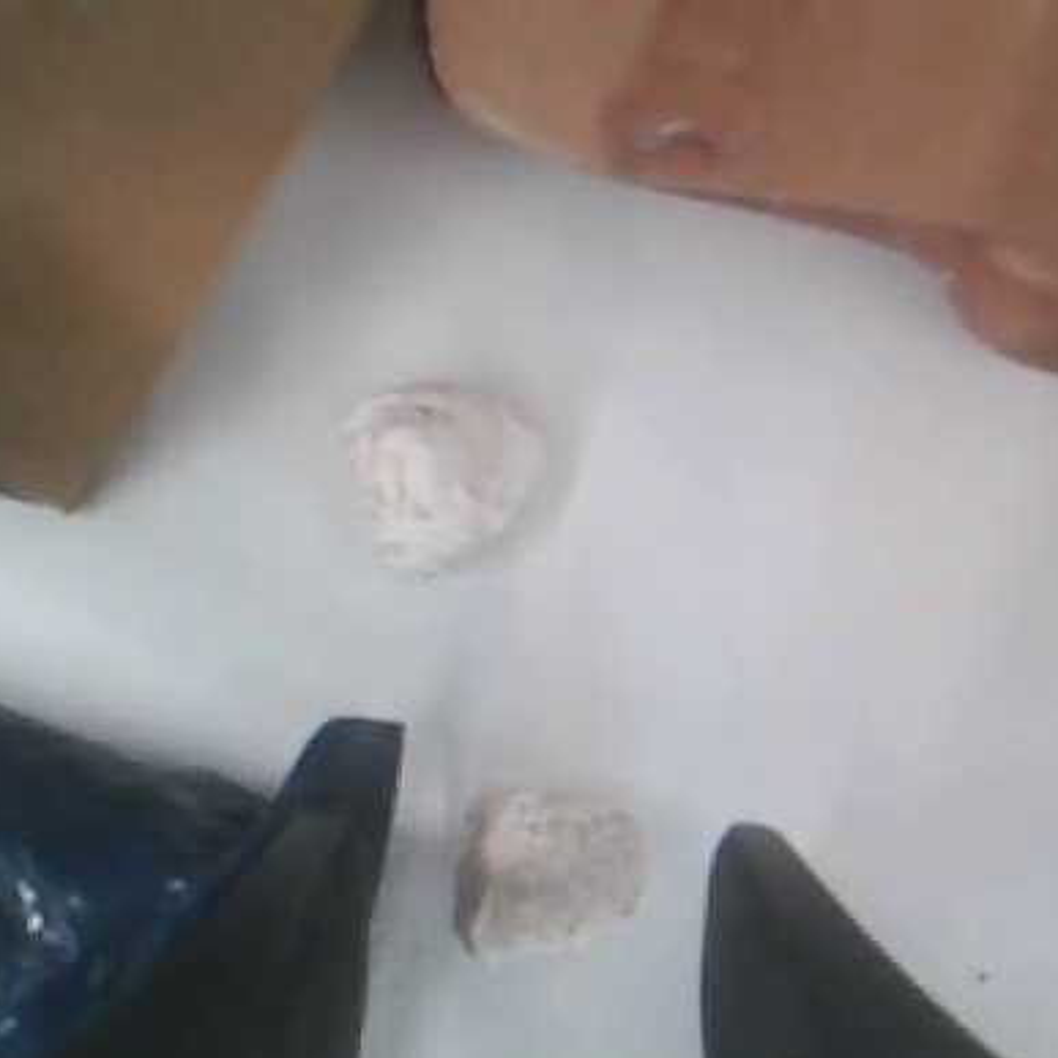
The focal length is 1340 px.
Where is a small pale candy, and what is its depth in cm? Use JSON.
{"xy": [556, 859], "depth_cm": 14.1}
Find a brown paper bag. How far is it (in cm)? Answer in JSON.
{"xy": [9, 258], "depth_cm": 11.2}
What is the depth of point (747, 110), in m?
0.13
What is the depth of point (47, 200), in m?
0.11
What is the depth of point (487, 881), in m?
0.14
